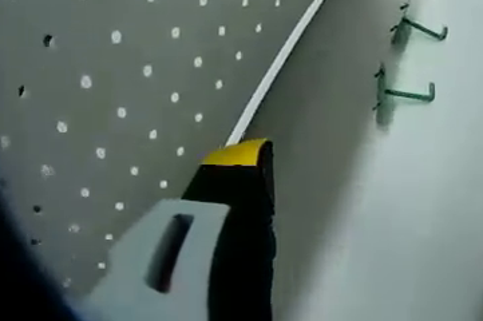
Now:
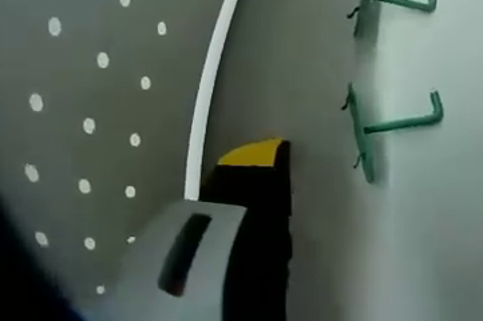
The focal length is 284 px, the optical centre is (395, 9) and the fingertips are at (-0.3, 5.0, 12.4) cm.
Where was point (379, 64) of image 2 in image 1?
[402, 62]
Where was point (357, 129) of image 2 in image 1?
[381, 89]
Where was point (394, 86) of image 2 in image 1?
[409, 74]
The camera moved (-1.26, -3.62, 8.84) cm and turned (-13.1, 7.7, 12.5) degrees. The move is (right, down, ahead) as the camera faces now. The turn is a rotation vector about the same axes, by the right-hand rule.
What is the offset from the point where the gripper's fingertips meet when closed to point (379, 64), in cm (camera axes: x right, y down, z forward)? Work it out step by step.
Match in image 1: (402, 62)
Lens distortion: small
With the camera's turn undone = (402, 62) rotated by (13.1, -7.7, -12.5) degrees = (368, -2)
Disparity in y = -2 - 64 = -66 px
Pixels from centre = -2 - 9 = -11 px
Depth = (focal length × move down - pixels from centre × move ahead) / disparity = (284 × (-3.62) - (-11) × 8.84) / (-66) = (-1028.08 - (-97.24)) / (-66) = -930.84 / (-66) = 14.1 cm
Right of the camera = (x - centre x) × depth / focal length = (379 - 395) × 14.1 / 284 = -0.8 cm
Down from the camera = (y - centre y) × depth / focal length = (64 - 9) × 14.1 / 284 = 2.7 cm
From the fingertips = (right, down, depth) - fingertips = (-0.8, 2.7, 14.1) - (-0.3, 5.0, 12.4) = (-0.5, -2.3, 1.7) cm
Is that point where the fingertips would close? no
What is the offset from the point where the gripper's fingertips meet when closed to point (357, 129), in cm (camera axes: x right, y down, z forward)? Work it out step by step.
Match in image 1: (381, 89)
Lens distortion: small
With the camera's turn undone = (381, 89) rotated by (13.1, -7.7, -12.5) degrees = (354, 28)
Disparity in y = 28 - 129 = -101 px
Pixels from centre = 28 - 9 = 19 px
Depth = (focal length × move down - pixels from centre × move ahead) / disparity = (284 × (-3.62) - 19 × 8.84) / (-101) = (-1028.08 - 167.96) / (-101) = -1196.04 / (-101) = 11.8 cm
Right of the camera ≈ -1.7 cm
Down from the camera ≈ 5.4 cm
From the fingertips = (right, down, depth) - fingertips = (-1.7, 5.4, 11.8) - (-0.3, 5.0, 12.4) = (-1.4, 0.4, -0.6) cm
Is that point where the fingertips would close? yes
